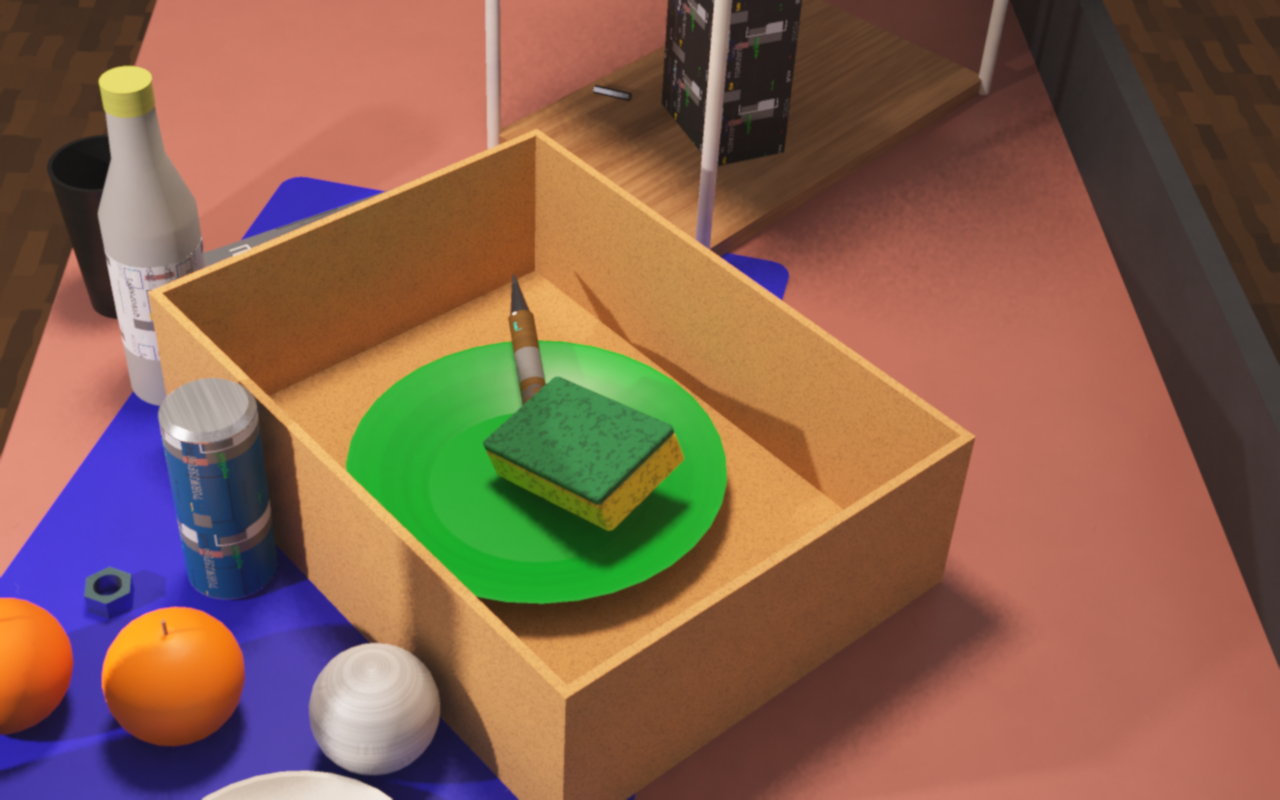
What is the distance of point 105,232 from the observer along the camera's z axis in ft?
3.530

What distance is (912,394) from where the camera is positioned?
1.017m

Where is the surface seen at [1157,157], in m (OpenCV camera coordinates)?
(0.372, -0.174, 1.253)

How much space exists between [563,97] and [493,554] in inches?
20.20

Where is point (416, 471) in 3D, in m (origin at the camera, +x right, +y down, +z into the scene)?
(-0.142, 0.045, 1.108)

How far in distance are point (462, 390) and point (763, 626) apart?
31.4 centimetres

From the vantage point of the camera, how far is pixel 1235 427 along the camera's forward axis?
109.9 cm

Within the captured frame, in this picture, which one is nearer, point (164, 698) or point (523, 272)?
point (164, 698)

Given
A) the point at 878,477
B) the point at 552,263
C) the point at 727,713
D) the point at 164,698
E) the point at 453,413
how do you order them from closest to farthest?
the point at 164,698, the point at 727,713, the point at 878,477, the point at 453,413, the point at 552,263

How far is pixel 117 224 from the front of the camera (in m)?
1.066

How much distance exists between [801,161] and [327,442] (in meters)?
0.469

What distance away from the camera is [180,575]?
3.431ft

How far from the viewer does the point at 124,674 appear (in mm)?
913

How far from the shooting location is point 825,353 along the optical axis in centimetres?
105.6

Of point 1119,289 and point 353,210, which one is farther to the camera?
point 1119,289

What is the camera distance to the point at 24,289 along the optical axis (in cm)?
246.8

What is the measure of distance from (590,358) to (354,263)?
0.169 m

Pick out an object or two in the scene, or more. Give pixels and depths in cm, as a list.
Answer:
- plate (502, 518): 108.4 cm
- marker (525, 344): 115.8 cm
